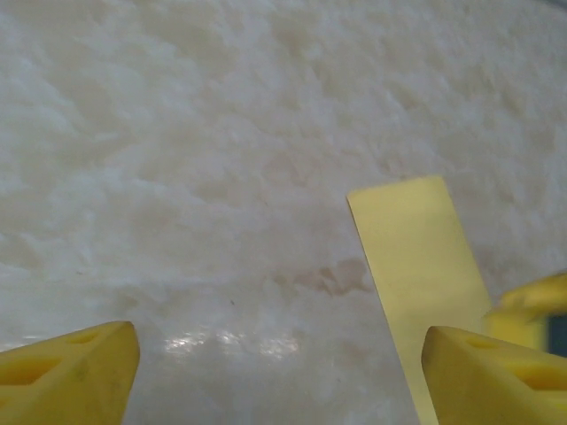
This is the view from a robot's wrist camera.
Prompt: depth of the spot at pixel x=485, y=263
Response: 31.2 centimetres

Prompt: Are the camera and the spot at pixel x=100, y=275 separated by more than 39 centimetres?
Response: no

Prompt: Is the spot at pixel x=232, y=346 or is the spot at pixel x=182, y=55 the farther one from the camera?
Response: the spot at pixel x=182, y=55

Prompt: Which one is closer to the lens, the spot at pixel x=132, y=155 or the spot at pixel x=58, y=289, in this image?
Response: the spot at pixel x=58, y=289

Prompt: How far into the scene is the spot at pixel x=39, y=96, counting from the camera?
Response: 21.9 centimetres

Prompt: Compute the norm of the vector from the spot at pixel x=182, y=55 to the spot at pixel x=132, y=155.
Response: 9.4 centimetres

